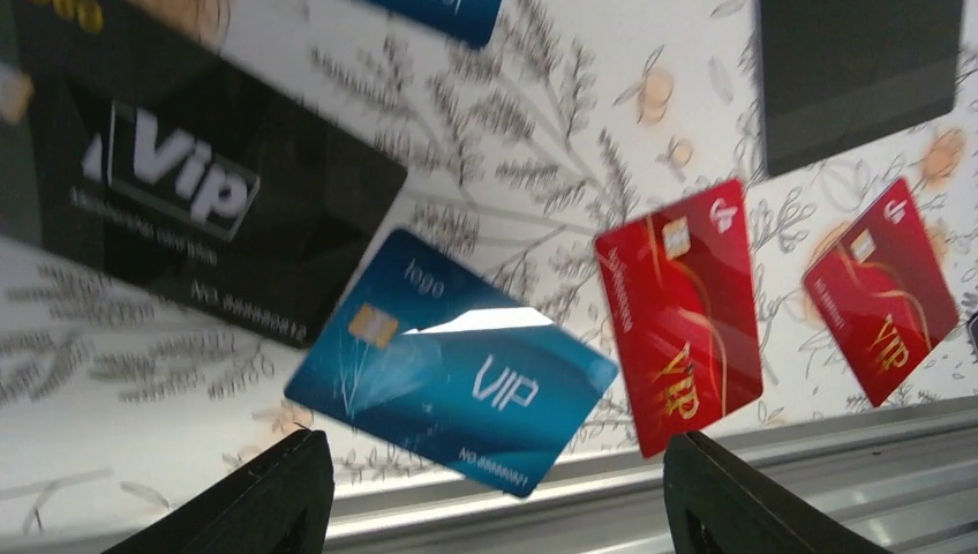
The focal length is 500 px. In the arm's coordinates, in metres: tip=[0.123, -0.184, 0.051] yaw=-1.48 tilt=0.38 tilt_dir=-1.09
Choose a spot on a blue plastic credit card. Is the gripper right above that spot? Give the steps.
Blue plastic credit card: pixel (456, 367)
Spot straight below the gripper: (441, 356)
Offset right in the image: about 0.005 m
Offset up in the image: about -0.004 m
Image right, in the arm's axes = (cos(yaw), sin(yaw)) = (cos(-1.48), sin(-1.48)) = (0.091, -0.996)
Image up, in the arm's axes = (-sin(yaw), cos(yaw)) = (0.996, 0.091)
Move = offset right * image right + offset up * image up = 0.005 * (0.091, -0.996) + (-0.004) * (0.996, 0.091) = (-0.004, -0.005) m
New position = tip + move = (0.123, -0.184) + (-0.004, -0.005) = (0.119, -0.189) m
Length of the move = sqrt((-0.004)^2 + (-0.005)^2) = 0.006 m
Lined up (within 0.02 m)? 0.006 < 0.02, so yes
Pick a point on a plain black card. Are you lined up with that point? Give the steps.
Plain black card: pixel (858, 75)
Spot straight below the gripper: (441, 356)
Offset right in the image: about 0.139 m
Offset up in the image: about 0.074 m
Image right, in the arm's axes = (cos(yaw), sin(yaw)) = (cos(-1.48), sin(-1.48)) = (0.091, -0.996)
Image up, in the arm's axes = (-sin(yaw), cos(yaw)) = (0.996, 0.091)
Move = offset right * image right + offset up * image up = 0.139 * (0.091, -0.996) + 0.074 * (0.996, 0.091) = (0.086, -0.132) m
New position = tip + move = (0.123, -0.184) + (0.086, -0.132) = (0.209, -0.316) m
Length of the move = sqrt(0.086^2 + (-0.132)^2) = 0.158 m
Lined up (within 0.02 m)? 0.158 >= 0.02, so no
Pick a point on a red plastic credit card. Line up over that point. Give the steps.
Red plastic credit card: pixel (682, 315)
Spot straight below the gripper: (441, 356)
Offset right in the image: about 0.080 m
Offset up in the image: about 0.001 m
Image right, in the arm's axes = (cos(yaw), sin(yaw)) = (cos(-1.48), sin(-1.48)) = (0.091, -0.996)
Image up, in the arm's axes = (-sin(yaw), cos(yaw)) = (0.996, 0.091)
Move = offset right * image right + offset up * image up = 0.080 * (0.091, -0.996) + 0.001 * (0.996, 0.091) = (0.008, -0.080) m
New position = tip + move = (0.123, -0.184) + (0.008, -0.080) = (0.131, -0.264) m
Length of the move = sqrt(0.008^2 + (-0.080)^2) = 0.080 m
Lined up before moving (within 0.02 m)? 0.080 >= 0.02, so no
